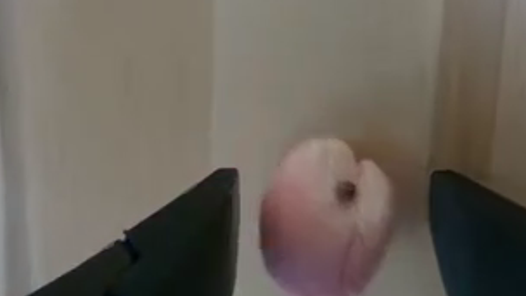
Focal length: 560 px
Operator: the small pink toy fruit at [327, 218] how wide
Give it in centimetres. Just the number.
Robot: 2.4
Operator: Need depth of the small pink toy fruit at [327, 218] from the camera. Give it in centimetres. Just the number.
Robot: 9.8
